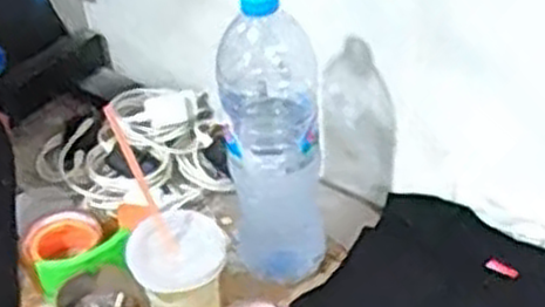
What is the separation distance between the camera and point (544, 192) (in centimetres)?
85.3

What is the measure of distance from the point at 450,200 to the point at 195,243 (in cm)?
27.2

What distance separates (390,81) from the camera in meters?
0.911

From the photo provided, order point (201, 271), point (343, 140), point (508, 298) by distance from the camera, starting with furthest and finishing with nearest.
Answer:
1. point (343, 140)
2. point (508, 298)
3. point (201, 271)

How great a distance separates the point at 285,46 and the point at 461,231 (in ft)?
0.880

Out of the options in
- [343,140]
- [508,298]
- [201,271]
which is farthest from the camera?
[343,140]

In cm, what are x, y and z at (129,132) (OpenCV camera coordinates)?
(-16.1, -2.3, 102.9)

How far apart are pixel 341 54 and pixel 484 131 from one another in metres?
0.158

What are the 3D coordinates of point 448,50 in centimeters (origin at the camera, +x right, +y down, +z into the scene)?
(16.4, -9.6, 86.7)

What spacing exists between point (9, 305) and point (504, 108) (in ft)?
1.697

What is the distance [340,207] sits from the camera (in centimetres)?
98.0

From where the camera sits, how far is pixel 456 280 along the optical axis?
2.935 ft

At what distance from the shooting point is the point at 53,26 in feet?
3.681

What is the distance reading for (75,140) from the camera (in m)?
1.053

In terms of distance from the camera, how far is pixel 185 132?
1.056 metres

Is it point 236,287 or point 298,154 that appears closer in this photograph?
point 298,154

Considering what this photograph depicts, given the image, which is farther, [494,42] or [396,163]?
[396,163]

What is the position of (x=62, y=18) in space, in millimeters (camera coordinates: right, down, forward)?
(-261, -168, 1132)

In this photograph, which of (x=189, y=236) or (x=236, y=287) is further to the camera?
(x=236, y=287)

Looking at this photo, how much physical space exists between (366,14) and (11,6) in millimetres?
450

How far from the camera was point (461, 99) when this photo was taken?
88.1cm

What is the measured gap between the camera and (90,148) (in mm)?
1046

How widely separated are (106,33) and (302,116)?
0.436 metres
